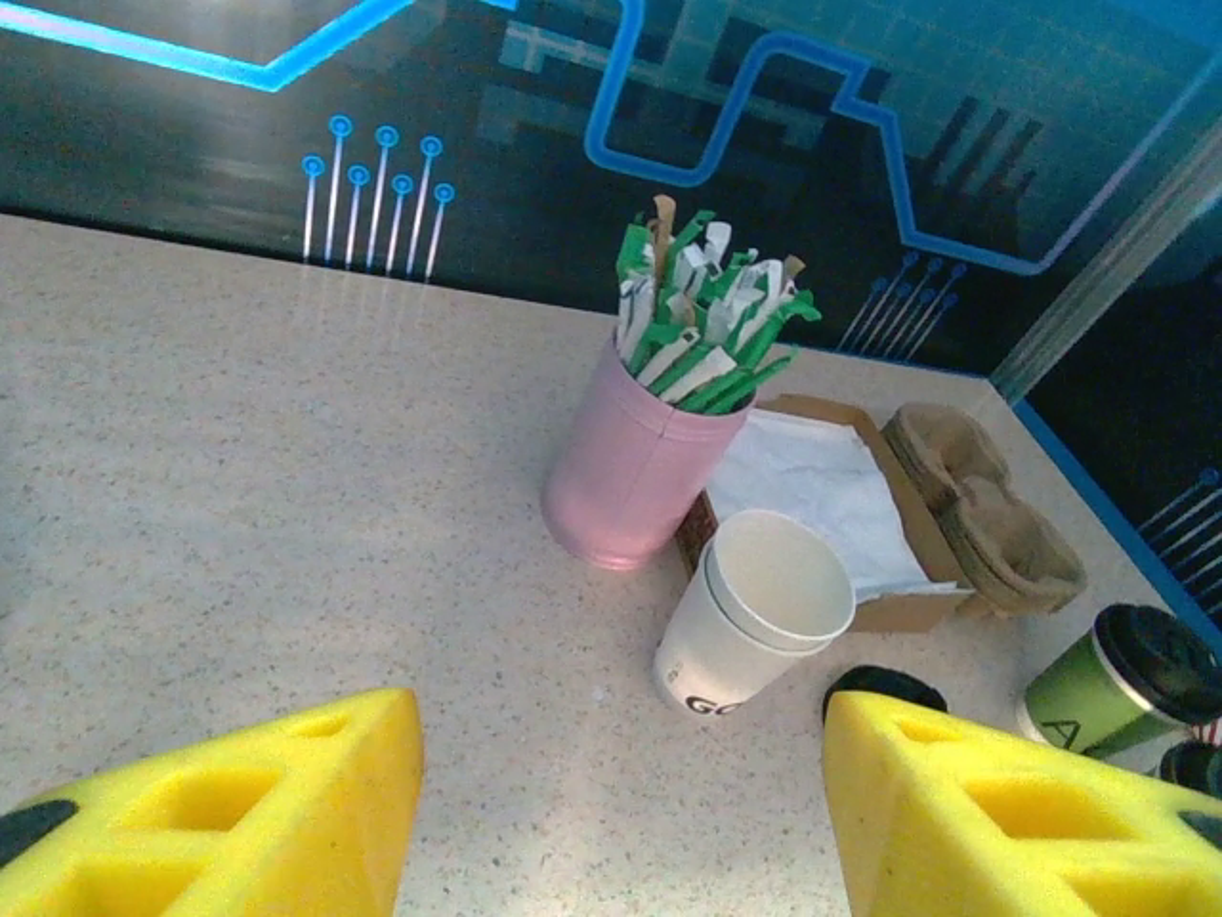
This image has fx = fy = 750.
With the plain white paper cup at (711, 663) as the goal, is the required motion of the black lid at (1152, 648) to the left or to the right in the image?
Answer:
left
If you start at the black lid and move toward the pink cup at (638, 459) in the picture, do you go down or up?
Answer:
up
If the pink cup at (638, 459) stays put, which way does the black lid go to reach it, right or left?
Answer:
left
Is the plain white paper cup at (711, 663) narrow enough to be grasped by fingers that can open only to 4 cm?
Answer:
No.
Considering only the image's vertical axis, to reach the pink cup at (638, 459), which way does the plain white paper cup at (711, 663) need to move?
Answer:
up
